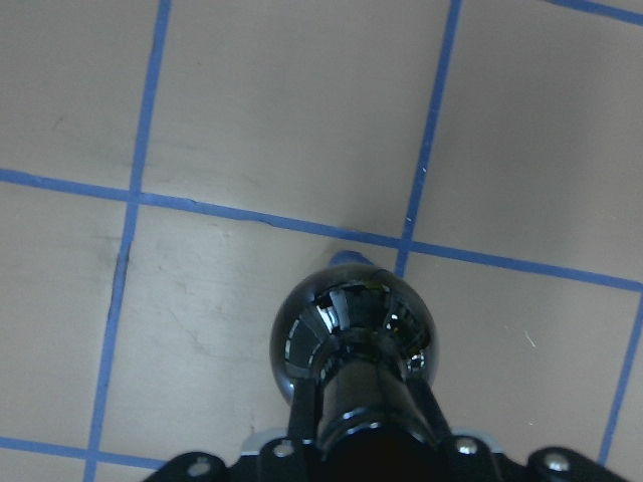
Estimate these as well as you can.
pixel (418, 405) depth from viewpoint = 5.5 in
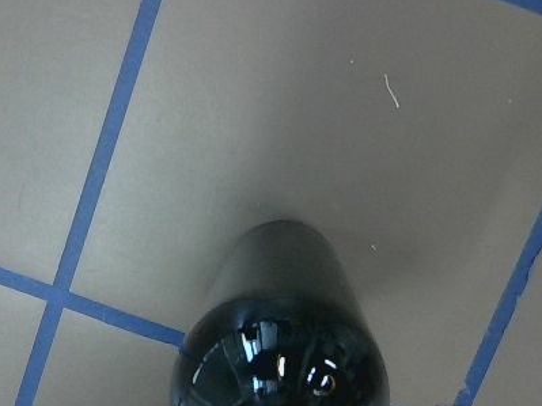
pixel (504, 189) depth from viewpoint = 13.5 in
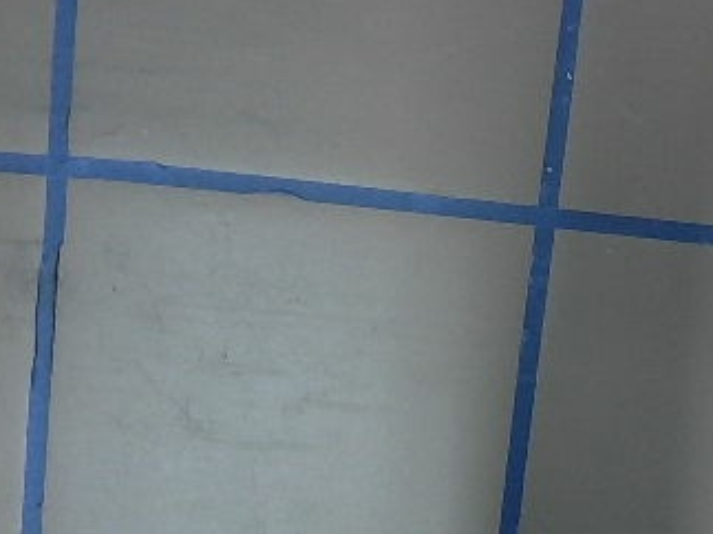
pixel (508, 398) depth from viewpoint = 20.0 in
